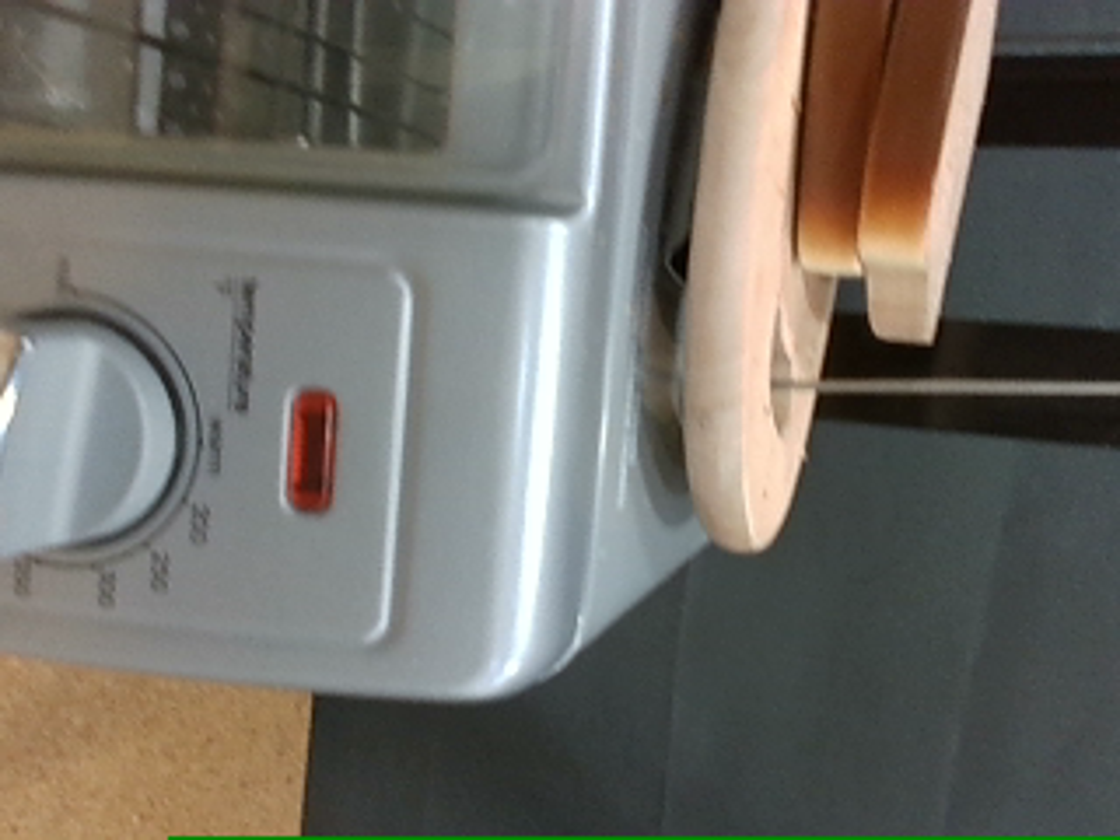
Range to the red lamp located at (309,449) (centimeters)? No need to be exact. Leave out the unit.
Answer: 16
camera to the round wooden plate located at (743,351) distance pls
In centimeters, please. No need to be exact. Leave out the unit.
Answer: 17
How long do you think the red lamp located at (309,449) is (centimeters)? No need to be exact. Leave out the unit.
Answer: 2
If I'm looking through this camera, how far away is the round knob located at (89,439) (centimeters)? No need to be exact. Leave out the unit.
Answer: 16
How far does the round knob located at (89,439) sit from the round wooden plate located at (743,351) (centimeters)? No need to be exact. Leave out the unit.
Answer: 10
